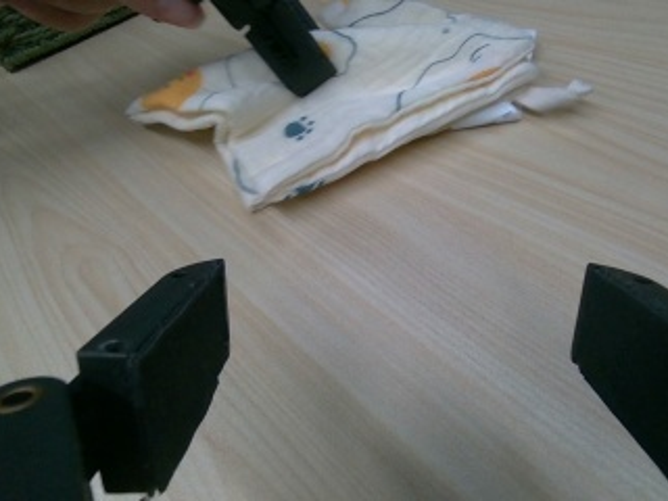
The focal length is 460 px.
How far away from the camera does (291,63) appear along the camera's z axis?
0.214 m

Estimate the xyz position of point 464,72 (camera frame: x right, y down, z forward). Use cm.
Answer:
(6.0, -8.2, 20.5)

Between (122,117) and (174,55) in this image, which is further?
(174,55)

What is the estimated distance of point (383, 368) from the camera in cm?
14.5

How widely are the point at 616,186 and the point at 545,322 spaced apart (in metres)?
0.070

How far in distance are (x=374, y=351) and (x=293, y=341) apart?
0.029 meters

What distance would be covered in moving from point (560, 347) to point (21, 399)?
0.136m

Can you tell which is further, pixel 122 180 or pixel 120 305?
pixel 122 180

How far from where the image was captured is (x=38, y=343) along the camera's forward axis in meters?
0.176

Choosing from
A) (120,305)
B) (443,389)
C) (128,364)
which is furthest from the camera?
(120,305)

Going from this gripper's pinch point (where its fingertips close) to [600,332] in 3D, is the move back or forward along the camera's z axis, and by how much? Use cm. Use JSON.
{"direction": "back", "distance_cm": 2.5}

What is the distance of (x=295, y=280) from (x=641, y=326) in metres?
0.118

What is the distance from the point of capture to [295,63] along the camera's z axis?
21.4 centimetres

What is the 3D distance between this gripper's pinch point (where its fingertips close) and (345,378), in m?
0.049

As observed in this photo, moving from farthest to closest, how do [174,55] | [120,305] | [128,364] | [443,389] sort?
[174,55] > [120,305] > [443,389] > [128,364]

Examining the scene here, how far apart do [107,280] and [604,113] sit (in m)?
0.227

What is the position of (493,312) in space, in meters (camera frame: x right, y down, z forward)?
(0.054, 0.021, 0.150)

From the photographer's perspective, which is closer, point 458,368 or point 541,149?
point 458,368

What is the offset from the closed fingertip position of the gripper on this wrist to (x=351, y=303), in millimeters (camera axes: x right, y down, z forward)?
(-8, 13, 50)

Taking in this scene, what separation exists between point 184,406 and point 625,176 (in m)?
0.180

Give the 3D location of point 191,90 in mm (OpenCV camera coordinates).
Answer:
(-70, -79, 227)

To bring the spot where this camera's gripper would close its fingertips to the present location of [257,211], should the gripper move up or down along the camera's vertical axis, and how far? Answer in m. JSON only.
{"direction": "up", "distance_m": 0.023}

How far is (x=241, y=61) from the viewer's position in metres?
0.237

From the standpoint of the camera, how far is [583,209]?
16.8 cm

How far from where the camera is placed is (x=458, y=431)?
12.9cm

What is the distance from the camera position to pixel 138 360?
65 mm

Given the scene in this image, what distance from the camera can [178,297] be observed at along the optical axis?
8.1 cm
